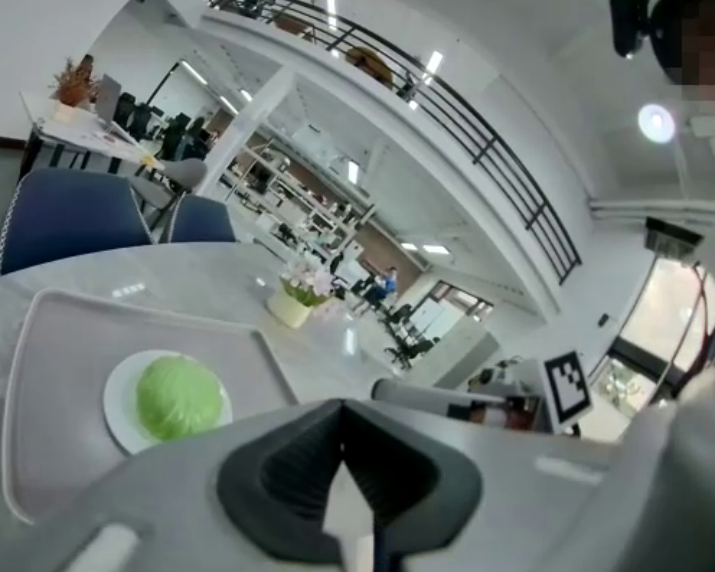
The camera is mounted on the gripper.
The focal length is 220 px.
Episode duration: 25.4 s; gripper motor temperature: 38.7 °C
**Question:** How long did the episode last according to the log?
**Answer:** The episode lasted 25.4 s.

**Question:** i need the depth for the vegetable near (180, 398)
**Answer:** Its depth is about 0.5 feet.

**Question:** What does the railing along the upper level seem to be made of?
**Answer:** The railing seems to be made of dark-painted metal.

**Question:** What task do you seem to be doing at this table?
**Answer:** I seem to be handling a green cabbage-like item on a plate, either about to pick it up or having just put it down.

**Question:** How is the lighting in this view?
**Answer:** Bright, with ceiling lights and daylight

